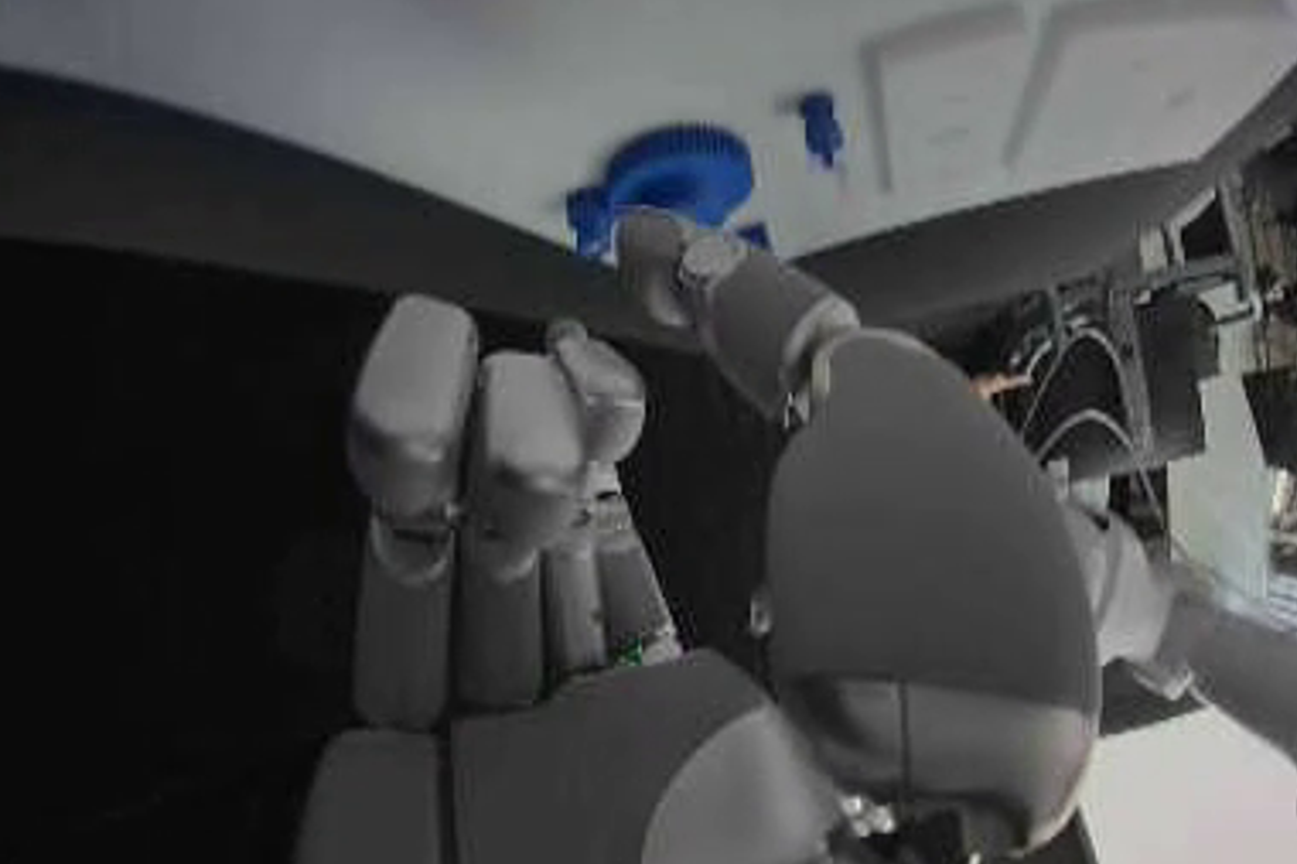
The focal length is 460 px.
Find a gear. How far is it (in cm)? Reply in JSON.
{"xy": [670, 189], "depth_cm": 16.7}
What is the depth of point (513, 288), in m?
0.303
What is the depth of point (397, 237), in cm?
19.9
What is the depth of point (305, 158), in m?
0.128
